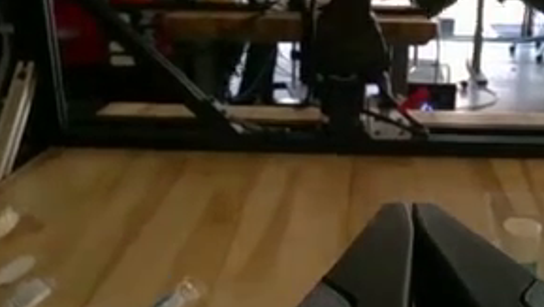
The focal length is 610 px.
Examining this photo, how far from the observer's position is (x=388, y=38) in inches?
62.18

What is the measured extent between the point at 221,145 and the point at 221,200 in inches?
5.57

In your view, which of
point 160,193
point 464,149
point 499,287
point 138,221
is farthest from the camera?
point 464,149

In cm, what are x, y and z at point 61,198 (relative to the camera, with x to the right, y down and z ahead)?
(-20.8, 4.5, 65.5)

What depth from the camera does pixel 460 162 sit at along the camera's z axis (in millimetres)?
703

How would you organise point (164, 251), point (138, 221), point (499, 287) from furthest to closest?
point (138, 221) → point (164, 251) → point (499, 287)

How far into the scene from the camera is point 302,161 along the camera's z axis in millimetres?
728

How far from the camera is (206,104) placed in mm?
754

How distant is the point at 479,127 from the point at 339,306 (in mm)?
759

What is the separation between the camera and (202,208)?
61.9 cm

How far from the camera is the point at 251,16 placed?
1716mm

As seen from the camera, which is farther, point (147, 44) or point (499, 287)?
point (147, 44)

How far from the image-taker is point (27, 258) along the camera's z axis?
53.9cm

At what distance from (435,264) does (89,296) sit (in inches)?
17.51

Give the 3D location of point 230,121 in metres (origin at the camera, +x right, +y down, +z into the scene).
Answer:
(-0.047, -0.040, 0.762)

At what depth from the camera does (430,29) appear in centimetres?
158.5

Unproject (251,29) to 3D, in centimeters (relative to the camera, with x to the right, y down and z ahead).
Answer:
(-5.2, -34.6, 171.8)

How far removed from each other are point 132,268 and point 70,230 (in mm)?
97

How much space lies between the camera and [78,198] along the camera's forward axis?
25.71 inches

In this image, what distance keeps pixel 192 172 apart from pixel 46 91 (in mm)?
212

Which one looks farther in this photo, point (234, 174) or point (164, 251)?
point (234, 174)

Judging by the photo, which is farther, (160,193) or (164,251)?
(160,193)

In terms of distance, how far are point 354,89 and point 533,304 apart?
673 millimetres
